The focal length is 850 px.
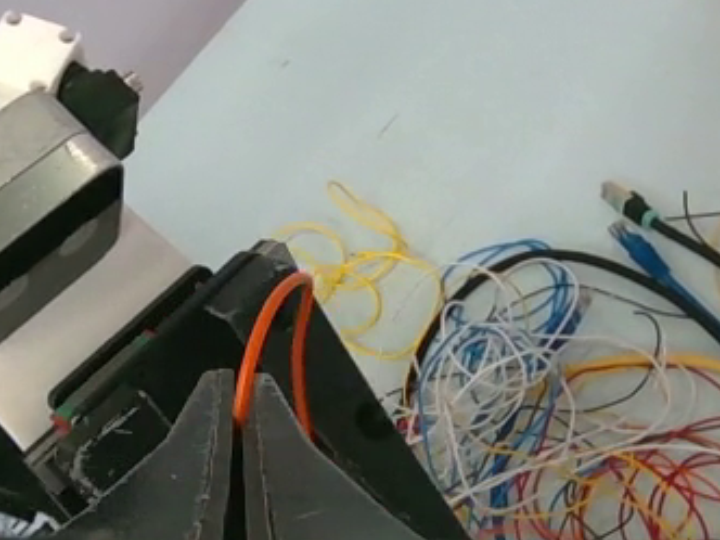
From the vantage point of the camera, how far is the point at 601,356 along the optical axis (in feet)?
1.738

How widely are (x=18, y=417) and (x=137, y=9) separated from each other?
702mm

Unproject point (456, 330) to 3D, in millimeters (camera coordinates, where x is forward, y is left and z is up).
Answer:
(572, -62, -40)

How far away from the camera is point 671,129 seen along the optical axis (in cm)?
58.9

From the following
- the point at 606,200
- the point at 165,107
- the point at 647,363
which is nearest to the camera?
the point at 647,363

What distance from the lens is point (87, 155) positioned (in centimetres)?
15.7

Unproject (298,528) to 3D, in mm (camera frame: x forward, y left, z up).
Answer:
(79, 6, -24)

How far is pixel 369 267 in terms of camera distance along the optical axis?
0.625 metres

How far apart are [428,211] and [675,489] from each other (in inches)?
9.93

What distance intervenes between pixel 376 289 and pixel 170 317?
16.82 inches

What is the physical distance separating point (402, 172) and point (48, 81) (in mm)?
504

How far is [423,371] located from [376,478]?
377mm

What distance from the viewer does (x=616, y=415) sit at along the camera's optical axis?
1.668 ft

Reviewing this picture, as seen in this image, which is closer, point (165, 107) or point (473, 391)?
point (473, 391)

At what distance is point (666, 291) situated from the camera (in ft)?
1.729

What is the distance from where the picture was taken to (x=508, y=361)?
0.542 metres

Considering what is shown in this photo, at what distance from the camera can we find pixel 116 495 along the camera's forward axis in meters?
0.087

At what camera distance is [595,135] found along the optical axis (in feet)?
1.994

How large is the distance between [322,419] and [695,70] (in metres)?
0.504

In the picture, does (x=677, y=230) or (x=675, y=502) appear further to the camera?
(x=677, y=230)

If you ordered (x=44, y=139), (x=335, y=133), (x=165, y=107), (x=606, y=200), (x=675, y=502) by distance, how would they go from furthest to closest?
(x=165, y=107), (x=335, y=133), (x=606, y=200), (x=675, y=502), (x=44, y=139)

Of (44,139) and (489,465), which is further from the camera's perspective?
(489,465)

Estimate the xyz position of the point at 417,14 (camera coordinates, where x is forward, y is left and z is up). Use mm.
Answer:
(732, -46, 216)
